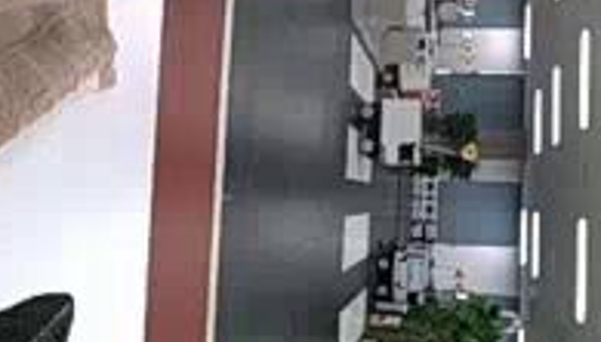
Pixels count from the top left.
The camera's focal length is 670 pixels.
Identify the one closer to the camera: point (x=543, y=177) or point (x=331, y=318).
point (x=331, y=318)
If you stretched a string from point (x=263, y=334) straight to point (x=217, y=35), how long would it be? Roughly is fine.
1.9 meters
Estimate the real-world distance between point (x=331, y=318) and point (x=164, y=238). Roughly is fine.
3.8 meters
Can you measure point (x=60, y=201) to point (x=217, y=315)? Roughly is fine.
2.9 meters
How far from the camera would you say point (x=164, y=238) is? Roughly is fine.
2.6 meters
